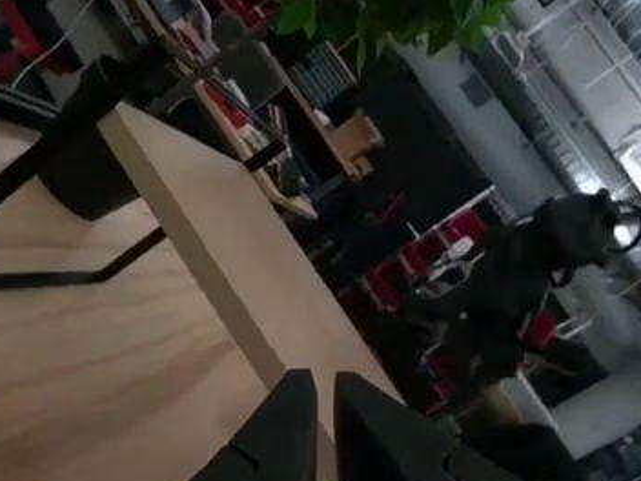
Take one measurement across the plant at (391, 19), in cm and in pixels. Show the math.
Physical size ≈ 17.3 cm
Edges: (279, 19), (501, 19)
Size in pixels = 501 - 279 = 222 px
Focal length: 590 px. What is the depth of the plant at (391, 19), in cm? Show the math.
Distance from the camera = focal length · physical size / size in pixels = 590 · 17.3 / 222 = 46.0 cm
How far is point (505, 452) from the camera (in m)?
2.19
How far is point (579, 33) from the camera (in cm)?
395.6
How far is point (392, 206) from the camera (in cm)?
457.2
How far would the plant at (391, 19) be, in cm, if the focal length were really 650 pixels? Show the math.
Distance from the camera = focal length · physical size / size in pixels = 650 · 17.3 / 222 = 50.7 cm
